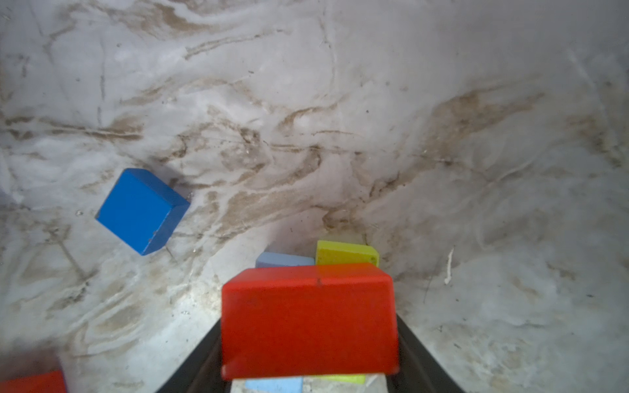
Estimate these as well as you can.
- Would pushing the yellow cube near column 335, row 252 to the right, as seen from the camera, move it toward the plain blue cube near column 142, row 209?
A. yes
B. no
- B
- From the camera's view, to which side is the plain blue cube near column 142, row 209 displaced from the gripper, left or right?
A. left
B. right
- A
